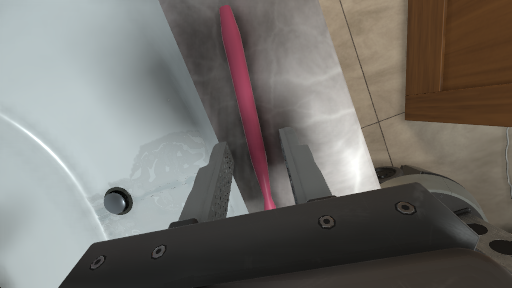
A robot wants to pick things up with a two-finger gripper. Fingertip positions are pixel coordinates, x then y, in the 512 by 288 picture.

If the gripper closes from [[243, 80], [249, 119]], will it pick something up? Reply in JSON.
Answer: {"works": false, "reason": "too_narrow"}

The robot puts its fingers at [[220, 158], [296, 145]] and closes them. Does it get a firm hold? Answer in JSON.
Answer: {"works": false, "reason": "blocked"}

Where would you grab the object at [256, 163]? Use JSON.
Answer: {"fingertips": [[227, 104], [265, 95]]}

